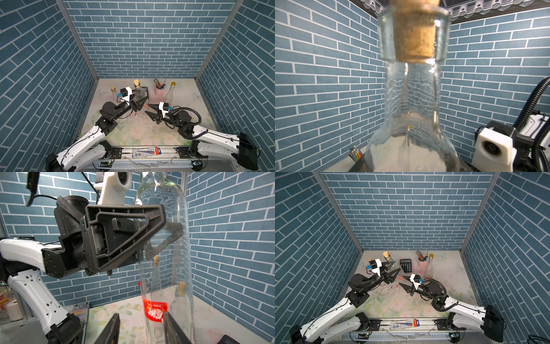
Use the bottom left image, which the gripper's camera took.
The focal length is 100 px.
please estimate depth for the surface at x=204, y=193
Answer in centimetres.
The camera sees the surface at x=204, y=193 at a depth of 61.9 centimetres.
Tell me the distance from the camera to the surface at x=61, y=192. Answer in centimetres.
The distance from the camera to the surface at x=61, y=192 is 49.1 centimetres.
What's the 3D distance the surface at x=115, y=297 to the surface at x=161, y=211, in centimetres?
A straight line from the surface at x=115, y=297 to the surface at x=161, y=211 would be 72.7 centimetres long.
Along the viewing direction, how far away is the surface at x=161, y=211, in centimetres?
Judging by eye, the surface at x=161, y=211 is 7.8 centimetres from the camera.
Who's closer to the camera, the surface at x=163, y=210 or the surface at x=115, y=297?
Between the surface at x=163, y=210 and the surface at x=115, y=297, the one that comes first in depth is the surface at x=163, y=210.
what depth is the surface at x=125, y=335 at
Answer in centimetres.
The distance from the camera to the surface at x=125, y=335 is 43.3 centimetres.
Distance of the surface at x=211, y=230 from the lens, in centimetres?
The surface at x=211, y=230 appears at a camera distance of 59.9 centimetres.
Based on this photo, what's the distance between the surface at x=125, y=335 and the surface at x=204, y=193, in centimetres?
A string stretched from the surface at x=125, y=335 to the surface at x=204, y=193 would measure 88.4 centimetres.
